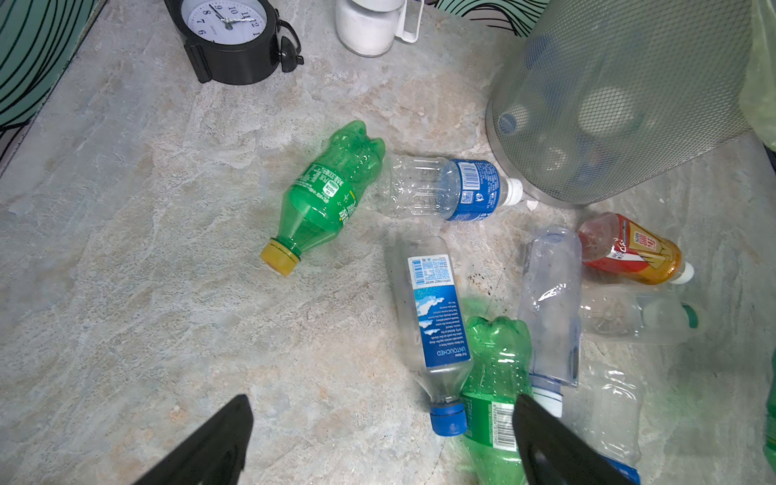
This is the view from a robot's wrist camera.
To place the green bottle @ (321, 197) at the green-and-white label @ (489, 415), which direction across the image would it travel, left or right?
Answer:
right
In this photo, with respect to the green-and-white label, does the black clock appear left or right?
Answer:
left
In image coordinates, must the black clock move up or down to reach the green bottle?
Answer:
down
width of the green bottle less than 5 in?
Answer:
yes
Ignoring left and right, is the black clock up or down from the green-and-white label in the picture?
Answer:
up
